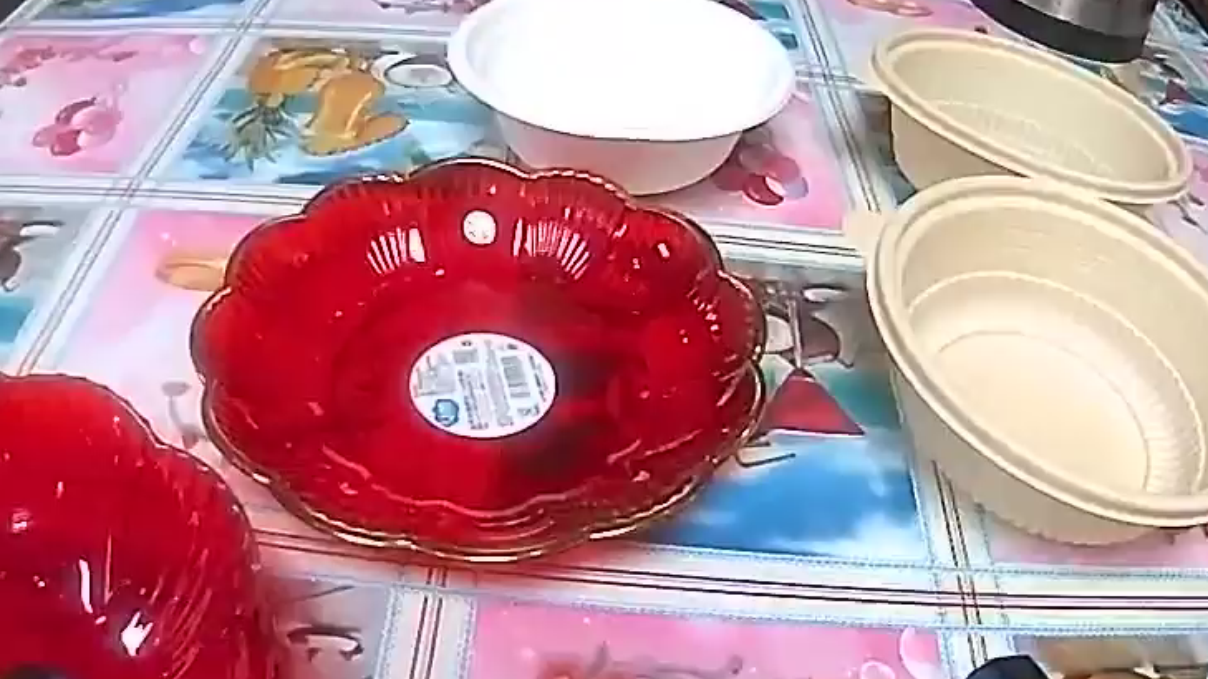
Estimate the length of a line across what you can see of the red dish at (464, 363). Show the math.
Real span ~ 15.9 cm
Edges: (194, 361), (758, 361)
Span in the image = 758 - 194 = 564 px
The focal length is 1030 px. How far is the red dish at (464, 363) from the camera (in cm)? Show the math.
Distance from the camera = focal length * real span / span in the image = 1030 * 15.9 / 564 = 29.0 cm
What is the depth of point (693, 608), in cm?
25.6
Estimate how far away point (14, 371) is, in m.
0.306
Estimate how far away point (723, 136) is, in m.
0.345
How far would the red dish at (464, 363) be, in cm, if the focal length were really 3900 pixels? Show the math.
Distance from the camera = focal length * real span / span in the image = 3900 * 15.9 / 564 = 109.9 cm
